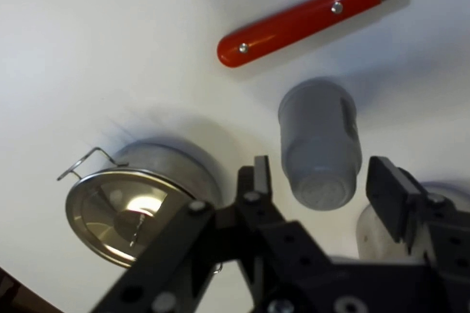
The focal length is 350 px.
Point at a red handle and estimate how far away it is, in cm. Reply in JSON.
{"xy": [260, 38], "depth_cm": 18.5}
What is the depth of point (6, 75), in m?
0.23
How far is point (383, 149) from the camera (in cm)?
23.0
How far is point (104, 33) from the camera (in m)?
0.20
